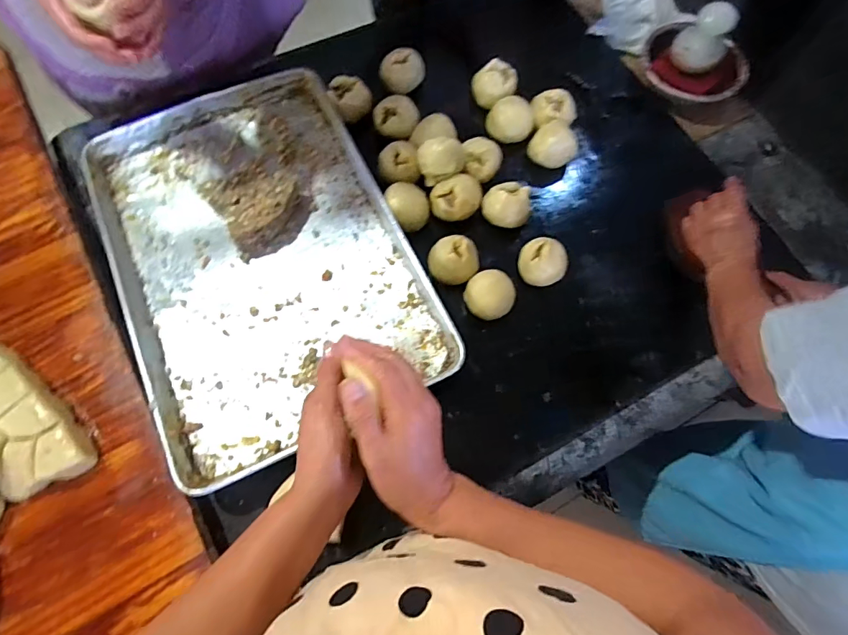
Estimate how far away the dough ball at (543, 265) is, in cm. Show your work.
Opposite edges: (517, 262), (569, 262)
Physical span ≈ 8.0 cm
Apparent span = 569 - 517 = 52 px
Focal length ≈ 460 px
Depth = focal length · physical span / apparent span = 460 · 8.0 / 52 = 70.8 cm
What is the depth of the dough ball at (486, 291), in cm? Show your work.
Opposite edges: (463, 294), (516, 294)
Physical span ≈ 7.9 cm
Apparent span = 516 - 463 = 53 px
Depth = focal length · physical span / apparent span = 460 · 7.9 / 53 = 68.6 cm
